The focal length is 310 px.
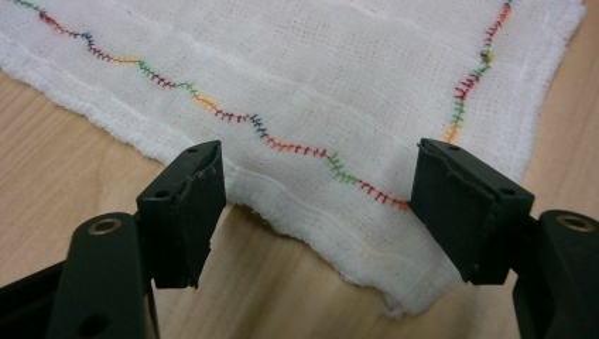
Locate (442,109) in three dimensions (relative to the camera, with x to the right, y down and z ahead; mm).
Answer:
(55, -23, 118)

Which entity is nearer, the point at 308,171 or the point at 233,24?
the point at 308,171

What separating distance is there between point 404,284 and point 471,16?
0.117 m

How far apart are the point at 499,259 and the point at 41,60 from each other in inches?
7.37

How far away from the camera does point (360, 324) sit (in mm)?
95

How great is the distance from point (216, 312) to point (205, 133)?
0.065 m

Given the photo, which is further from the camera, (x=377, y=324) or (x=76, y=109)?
(x=76, y=109)

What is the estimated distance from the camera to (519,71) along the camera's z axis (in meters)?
0.122

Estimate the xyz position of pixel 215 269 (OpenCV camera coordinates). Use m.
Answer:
(-0.028, 0.033, 0.103)

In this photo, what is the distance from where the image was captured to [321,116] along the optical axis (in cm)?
11.9

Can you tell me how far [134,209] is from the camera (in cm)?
11.1

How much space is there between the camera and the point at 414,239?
0.321 feet

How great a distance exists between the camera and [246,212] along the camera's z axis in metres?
0.109

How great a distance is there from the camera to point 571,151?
11.0cm

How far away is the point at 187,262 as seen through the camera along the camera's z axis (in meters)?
0.070

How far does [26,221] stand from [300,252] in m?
0.101

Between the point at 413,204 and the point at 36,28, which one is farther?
the point at 36,28
